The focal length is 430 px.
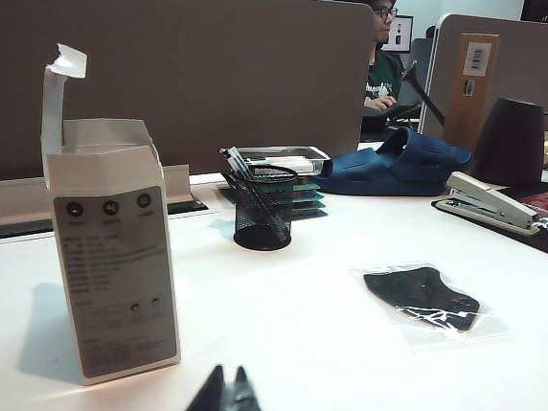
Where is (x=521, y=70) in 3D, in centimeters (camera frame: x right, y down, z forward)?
(61.9, -33.8, 110.0)

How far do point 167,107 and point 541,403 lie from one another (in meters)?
0.660

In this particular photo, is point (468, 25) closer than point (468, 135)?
No

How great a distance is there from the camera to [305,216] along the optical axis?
0.709 meters

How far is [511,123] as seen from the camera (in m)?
0.902

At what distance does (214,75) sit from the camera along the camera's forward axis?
2.554 ft

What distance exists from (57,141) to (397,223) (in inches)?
21.46

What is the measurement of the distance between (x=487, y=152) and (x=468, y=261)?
44.7cm

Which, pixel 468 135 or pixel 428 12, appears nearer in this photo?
pixel 468 135

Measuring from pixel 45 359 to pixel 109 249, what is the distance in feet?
0.467

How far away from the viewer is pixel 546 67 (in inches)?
44.12

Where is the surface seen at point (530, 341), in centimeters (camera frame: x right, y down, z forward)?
(25.0, 13.3, 42.7)

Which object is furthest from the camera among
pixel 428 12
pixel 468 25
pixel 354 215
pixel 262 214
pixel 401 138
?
pixel 428 12

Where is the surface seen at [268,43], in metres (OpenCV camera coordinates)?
(-0.010, -0.300, 0.808)

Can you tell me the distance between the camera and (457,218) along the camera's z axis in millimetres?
733

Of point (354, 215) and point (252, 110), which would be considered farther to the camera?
point (252, 110)

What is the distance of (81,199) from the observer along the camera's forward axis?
0.290 m

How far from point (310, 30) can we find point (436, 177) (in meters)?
0.369

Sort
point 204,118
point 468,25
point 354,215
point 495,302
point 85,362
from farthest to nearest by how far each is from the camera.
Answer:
point 468,25 → point 204,118 → point 354,215 → point 495,302 → point 85,362

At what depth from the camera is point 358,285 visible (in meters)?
0.511

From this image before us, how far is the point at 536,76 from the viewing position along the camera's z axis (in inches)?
43.99

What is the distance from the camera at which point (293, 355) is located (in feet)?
1.281

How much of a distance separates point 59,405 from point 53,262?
248mm
